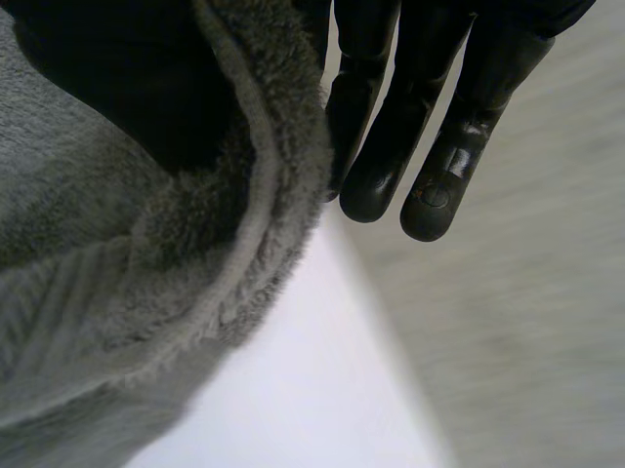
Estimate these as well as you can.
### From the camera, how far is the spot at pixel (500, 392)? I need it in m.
About 0.557 m.

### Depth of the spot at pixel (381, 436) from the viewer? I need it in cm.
About 51.5 cm.

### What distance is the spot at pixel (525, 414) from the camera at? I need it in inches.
About 21.4 in.

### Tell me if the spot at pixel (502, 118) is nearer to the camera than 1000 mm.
Yes.

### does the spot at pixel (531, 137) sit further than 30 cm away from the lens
Yes.

